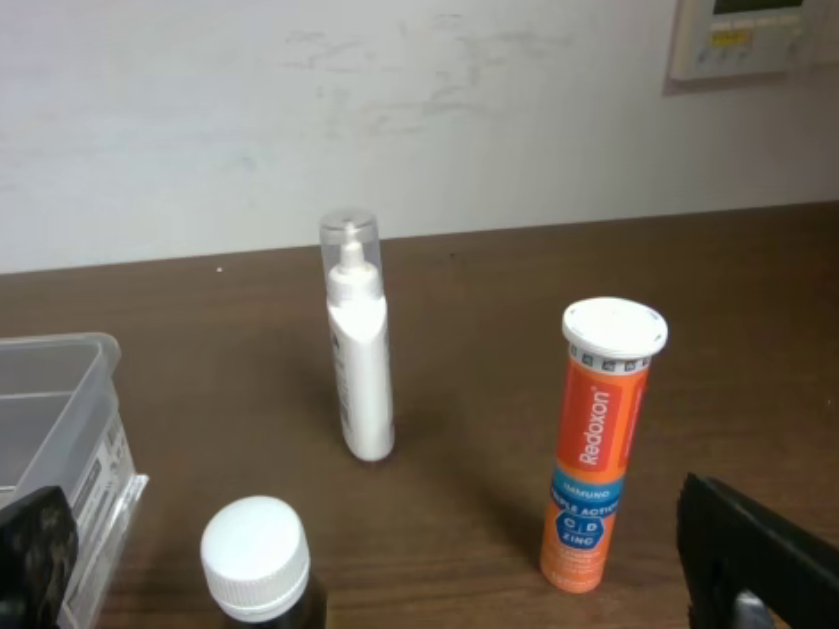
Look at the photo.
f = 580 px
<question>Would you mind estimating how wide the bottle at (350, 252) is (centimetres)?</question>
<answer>3</answer>
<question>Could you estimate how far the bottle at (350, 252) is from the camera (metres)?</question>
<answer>0.30</answer>
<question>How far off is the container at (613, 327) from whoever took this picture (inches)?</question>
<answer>8</answer>
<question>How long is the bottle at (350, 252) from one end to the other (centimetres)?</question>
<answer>14</answer>
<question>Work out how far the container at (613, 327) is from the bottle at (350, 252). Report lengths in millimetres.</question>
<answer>135</answer>
